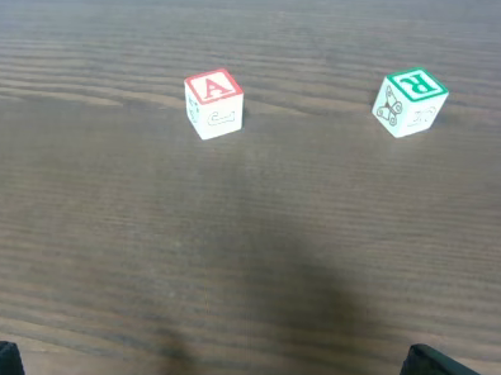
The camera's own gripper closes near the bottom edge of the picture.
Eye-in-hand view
Judging by eye, the block near (213, 93) is 26 centimeters from the camera.
The end effector points straight at the block near (213, 93) after shifting 0 centimeters to the right and 3 centimeters up.
